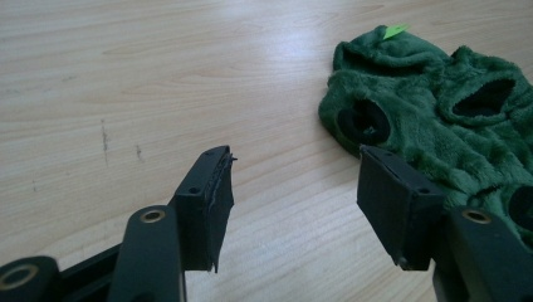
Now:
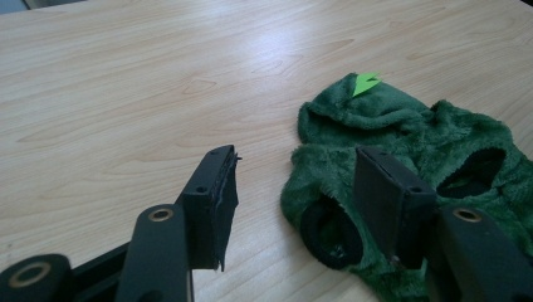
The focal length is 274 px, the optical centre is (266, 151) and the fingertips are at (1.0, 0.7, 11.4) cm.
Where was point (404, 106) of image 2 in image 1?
[427, 49]
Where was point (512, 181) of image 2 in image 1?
[518, 106]
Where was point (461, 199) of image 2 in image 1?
[473, 118]
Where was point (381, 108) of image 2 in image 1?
[407, 50]
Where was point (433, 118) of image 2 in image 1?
[452, 62]
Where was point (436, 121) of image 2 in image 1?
[455, 62]
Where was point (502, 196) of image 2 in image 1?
[509, 120]
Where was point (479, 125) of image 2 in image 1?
[494, 66]
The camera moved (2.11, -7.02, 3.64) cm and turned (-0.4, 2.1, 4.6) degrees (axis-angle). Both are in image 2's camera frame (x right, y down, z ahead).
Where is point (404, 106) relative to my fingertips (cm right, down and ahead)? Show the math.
In image 1: (427, 49)
Lens distortion: small
Corrected for the turn = (427, 49) rotated by (0.4, -2.1, -4.6) degrees = (406, 37)
Disparity in y = 37 - 106 = -69 px
Pixels from centre = 37 - 151 = -114 px
Depth = (focal length * move down - pixels from centre * move ahead) / disparity = (274 * (-7.02) - (-114) * 3.64) / (-69) = (-1923.48 - (-414.96)) / (-69) = -1508.52 / (-69) = 21.9 cm
Right of the camera = (x - centre x) * depth / focal length = (404 - 266) * 21.9 / 274 = 11.0 cm
Down from the camera = (y - centre y) * depth / focal length = (106 - 151) * 21.9 / 274 = -3.6 cm
From the fingertips = (right, down, depth) - fingertips = (11.0, -3.6, 21.9) - (1.0, 0.7, 11.4) = (10.0, -4.3, 10.5) cm
Between the fingers? no
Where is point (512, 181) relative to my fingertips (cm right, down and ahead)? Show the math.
In image 1: (518, 106)
Lens distortion: small
Corrected for the turn = (518, 106) rotated by (0.4, -2.1, -4.6) degrees = (496, 86)
Disparity in y = 86 - 181 = -95 px
Pixels from centre = 86 - 151 = -65 px
Depth = (focal length * move down - pixels from centre * move ahead) / disparity = (274 * (-7.02) - (-65) * 3.64) / (-95) = (-1923.48 - (-236.6)) / (-95) = -1686.88 / (-95) = 17.8 cm
Right of the camera ~ 16.2 cm
Down from the camera ~ 2.0 cm
From the fingertips = (right, down, depth) - fingertips = (16.2, 2.0, 17.8) - (1.0, 0.7, 11.4) = (15.2, 1.3, 6.4) cm
Between the fingers? no
